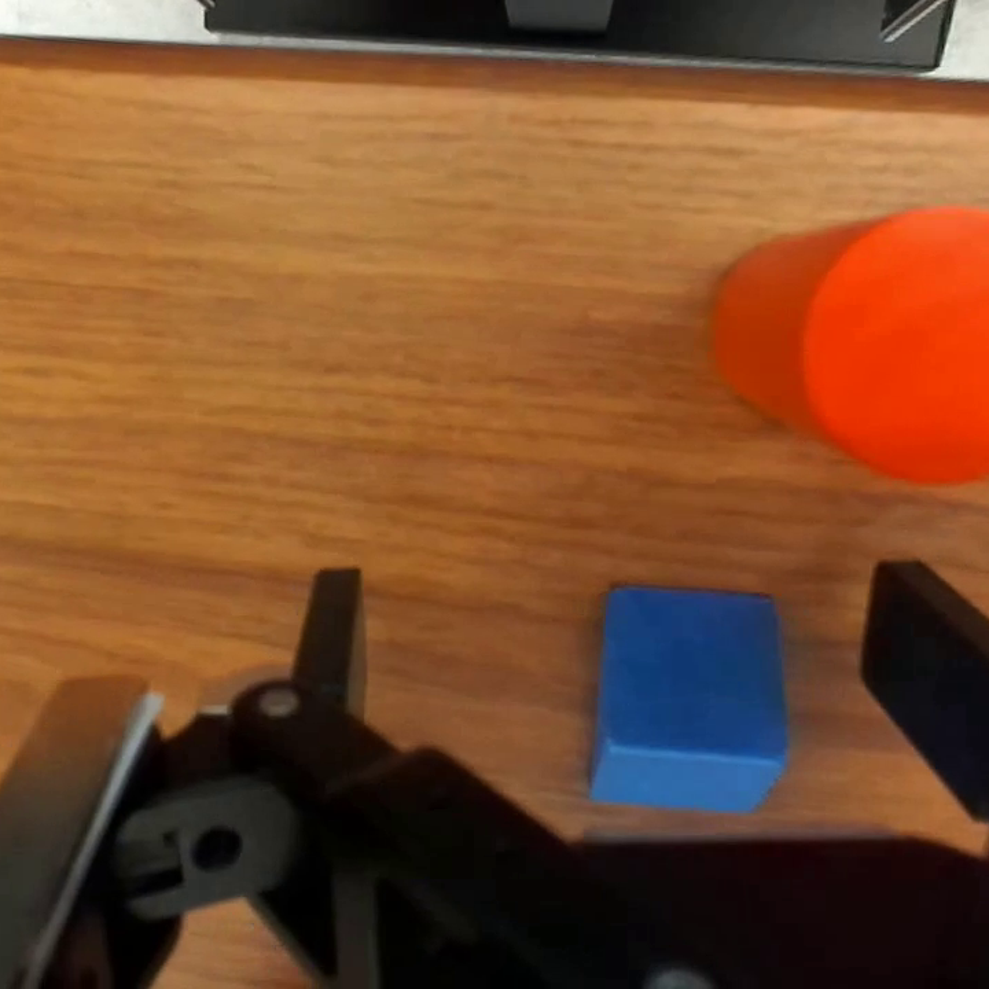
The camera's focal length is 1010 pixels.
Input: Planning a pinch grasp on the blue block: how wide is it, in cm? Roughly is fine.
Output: 3 centimeters
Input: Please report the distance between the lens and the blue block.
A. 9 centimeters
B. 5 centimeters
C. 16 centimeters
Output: C
